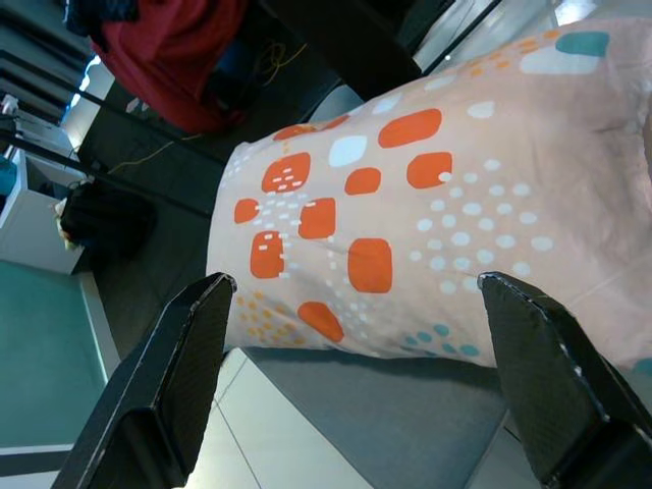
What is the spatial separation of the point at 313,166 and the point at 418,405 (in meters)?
0.354

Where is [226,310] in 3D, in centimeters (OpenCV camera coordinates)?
(-2.7, 1.8, 10.9)

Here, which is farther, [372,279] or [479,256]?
[372,279]

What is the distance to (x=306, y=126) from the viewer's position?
2.319ft

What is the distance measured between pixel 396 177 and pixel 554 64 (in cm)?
20.7

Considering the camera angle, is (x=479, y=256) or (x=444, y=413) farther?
(x=444, y=413)

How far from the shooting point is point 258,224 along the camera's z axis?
0.618 meters

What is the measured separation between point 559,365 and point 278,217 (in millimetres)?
529

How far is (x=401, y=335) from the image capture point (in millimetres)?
467

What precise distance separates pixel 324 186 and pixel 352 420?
343 millimetres

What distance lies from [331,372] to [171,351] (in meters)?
0.609

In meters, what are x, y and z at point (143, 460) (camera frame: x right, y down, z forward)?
(-0.031, 0.036, 0.069)

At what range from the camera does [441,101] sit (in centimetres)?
50.3

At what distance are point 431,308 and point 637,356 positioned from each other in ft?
0.567

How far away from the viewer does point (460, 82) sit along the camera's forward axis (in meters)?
0.508

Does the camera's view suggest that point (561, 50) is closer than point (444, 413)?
Yes

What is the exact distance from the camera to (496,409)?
1.697ft

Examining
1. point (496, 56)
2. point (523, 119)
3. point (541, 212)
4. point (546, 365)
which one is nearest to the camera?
point (546, 365)

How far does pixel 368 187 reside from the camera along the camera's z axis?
1.659 ft

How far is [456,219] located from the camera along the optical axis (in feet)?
1.397

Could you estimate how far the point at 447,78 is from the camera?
0.532 m

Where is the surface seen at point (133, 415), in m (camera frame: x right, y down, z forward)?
(-0.031, 0.028, 0.067)

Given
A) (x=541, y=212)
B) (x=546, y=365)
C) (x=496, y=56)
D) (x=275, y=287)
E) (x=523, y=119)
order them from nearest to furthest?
(x=546, y=365)
(x=541, y=212)
(x=523, y=119)
(x=496, y=56)
(x=275, y=287)
